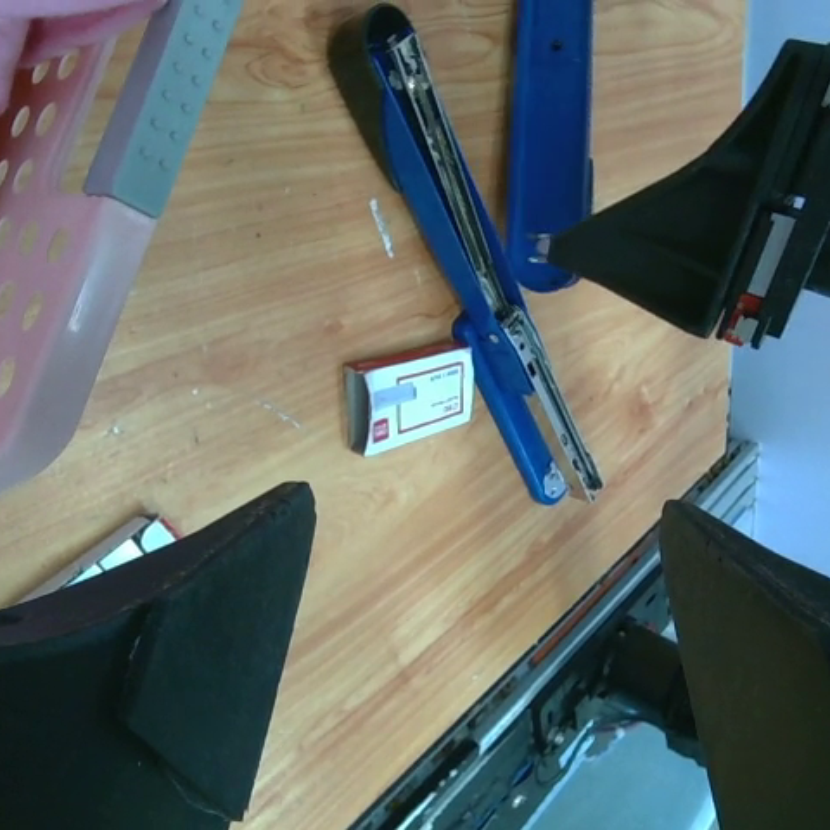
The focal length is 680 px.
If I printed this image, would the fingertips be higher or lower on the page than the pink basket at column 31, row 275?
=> Lower
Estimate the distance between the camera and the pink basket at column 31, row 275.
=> ~141 mm
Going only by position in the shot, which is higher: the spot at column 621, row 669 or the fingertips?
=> The fingertips
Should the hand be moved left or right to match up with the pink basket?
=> Left
